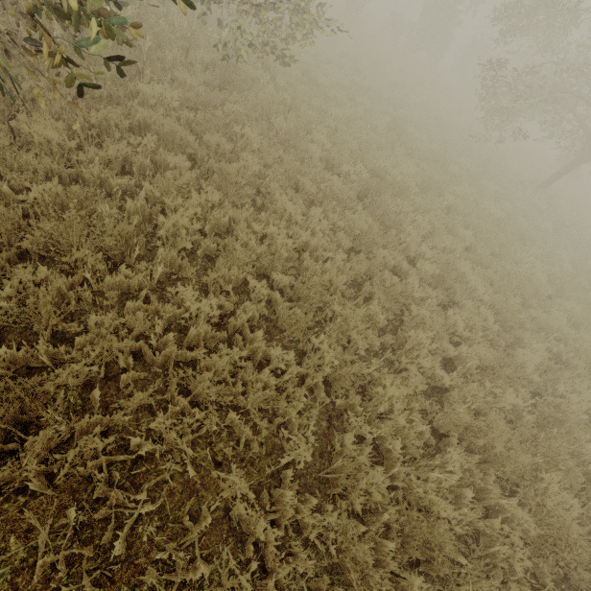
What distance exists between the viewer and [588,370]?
22.3ft

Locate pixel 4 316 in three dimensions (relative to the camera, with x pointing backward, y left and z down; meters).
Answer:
(-2.98, 2.87, 0.20)

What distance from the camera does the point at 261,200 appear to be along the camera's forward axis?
5.98m

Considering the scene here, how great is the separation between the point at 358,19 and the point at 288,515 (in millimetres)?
34948

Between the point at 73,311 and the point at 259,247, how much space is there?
2.51 m

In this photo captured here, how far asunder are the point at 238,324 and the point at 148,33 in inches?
310

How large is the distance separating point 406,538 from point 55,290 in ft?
15.0

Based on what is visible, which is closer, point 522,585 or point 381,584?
point 381,584

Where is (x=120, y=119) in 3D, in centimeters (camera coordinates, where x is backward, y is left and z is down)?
(-506, 293, -294)

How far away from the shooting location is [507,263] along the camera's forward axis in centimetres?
867

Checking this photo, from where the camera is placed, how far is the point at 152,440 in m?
3.03

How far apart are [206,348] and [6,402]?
1.85m

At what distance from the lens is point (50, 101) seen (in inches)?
191

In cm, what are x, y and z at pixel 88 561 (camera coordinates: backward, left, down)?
(-240, 162, 208)

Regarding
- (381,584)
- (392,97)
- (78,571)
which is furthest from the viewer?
(392,97)

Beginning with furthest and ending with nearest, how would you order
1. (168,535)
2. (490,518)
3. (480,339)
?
(480,339), (490,518), (168,535)

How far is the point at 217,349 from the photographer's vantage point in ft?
12.7

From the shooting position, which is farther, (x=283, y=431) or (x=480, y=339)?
(x=480, y=339)

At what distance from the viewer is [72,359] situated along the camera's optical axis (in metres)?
3.11

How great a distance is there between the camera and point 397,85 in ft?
53.9

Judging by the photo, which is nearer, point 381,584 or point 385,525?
point 381,584

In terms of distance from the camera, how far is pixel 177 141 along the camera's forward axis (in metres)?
5.26

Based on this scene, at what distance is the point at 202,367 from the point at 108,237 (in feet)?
6.11
